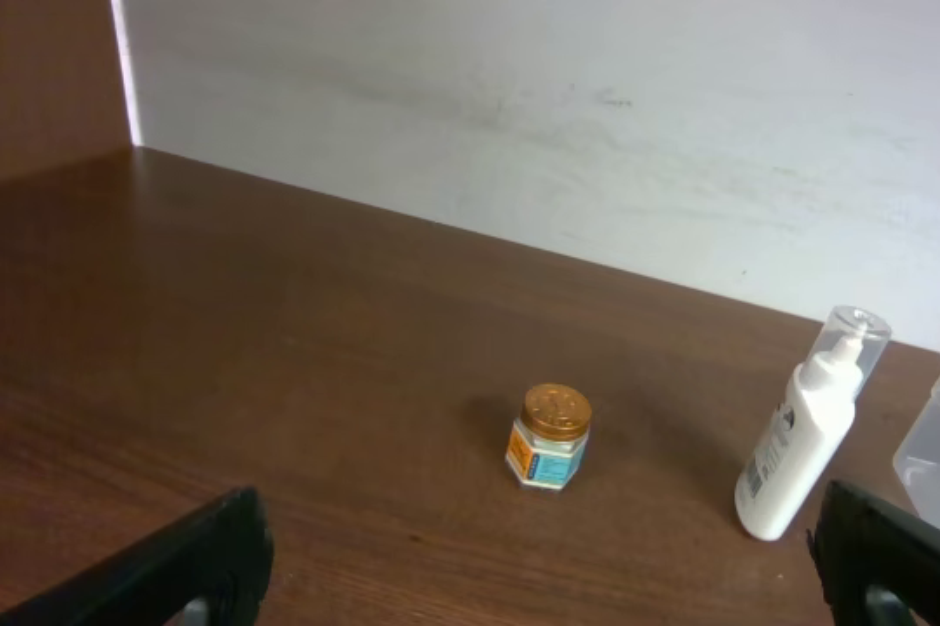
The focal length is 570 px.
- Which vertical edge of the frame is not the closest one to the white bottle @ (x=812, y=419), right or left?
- left
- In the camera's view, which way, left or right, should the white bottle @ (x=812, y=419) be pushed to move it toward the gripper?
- left
